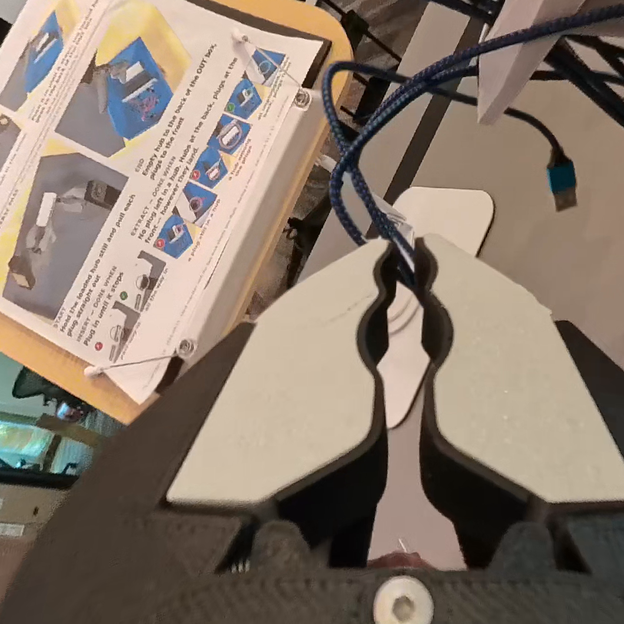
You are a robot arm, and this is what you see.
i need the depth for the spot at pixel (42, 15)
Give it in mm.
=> approximately 471 mm
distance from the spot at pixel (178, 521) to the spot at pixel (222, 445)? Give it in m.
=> approximately 0.011 m
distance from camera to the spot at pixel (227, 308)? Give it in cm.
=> approximately 35.2 cm
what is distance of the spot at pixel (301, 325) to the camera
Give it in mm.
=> approximately 96 mm
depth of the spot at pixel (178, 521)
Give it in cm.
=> approximately 6.8 cm
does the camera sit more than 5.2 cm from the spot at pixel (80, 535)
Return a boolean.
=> true
